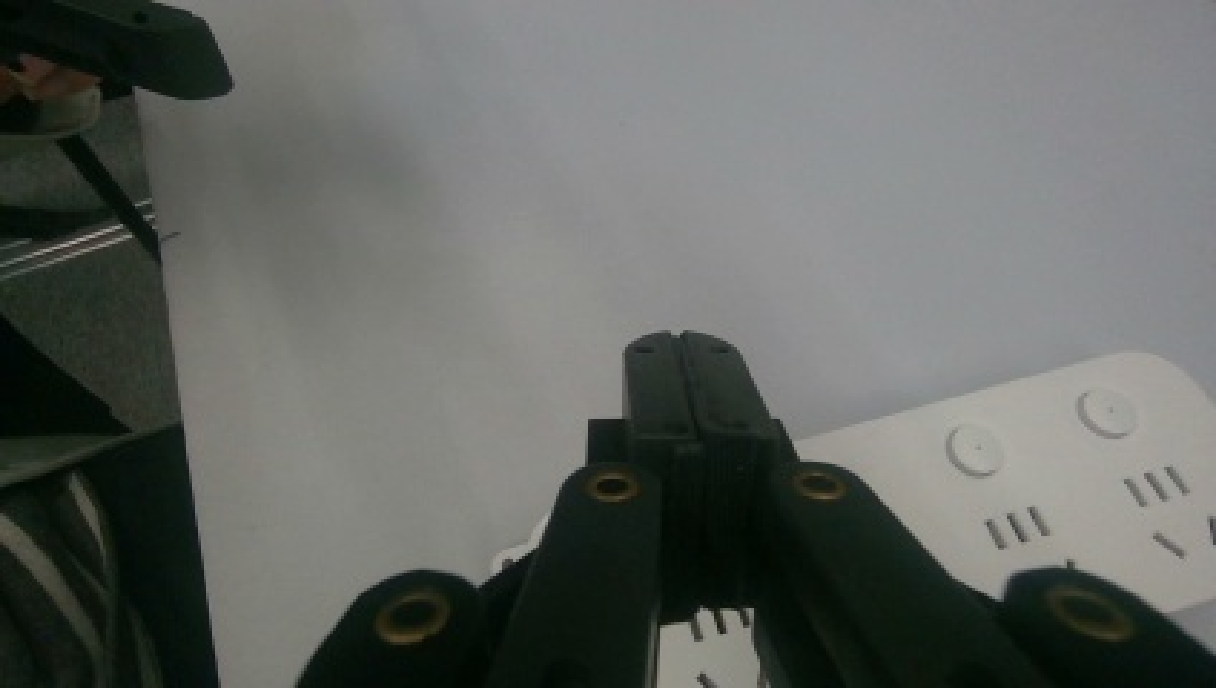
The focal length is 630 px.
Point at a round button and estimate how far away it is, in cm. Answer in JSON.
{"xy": [976, 454], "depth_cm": 17.6}
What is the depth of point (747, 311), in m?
0.239
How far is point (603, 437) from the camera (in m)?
0.086
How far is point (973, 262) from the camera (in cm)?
24.8
